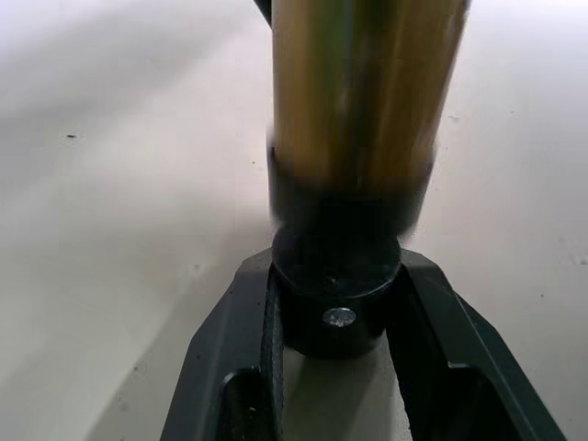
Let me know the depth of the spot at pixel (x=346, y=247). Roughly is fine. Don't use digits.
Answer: eight centimetres
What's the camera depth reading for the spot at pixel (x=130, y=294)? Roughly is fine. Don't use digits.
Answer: ten centimetres
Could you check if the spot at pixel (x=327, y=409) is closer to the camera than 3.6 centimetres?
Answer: no
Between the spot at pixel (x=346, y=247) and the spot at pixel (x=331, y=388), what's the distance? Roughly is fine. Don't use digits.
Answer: four centimetres
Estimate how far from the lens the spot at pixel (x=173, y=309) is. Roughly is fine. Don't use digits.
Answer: ten centimetres
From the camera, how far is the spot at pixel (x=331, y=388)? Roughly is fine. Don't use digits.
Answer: nine centimetres
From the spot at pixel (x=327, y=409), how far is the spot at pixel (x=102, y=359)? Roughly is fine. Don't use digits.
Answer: six centimetres
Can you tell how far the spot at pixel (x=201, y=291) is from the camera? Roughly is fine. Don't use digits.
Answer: ten centimetres
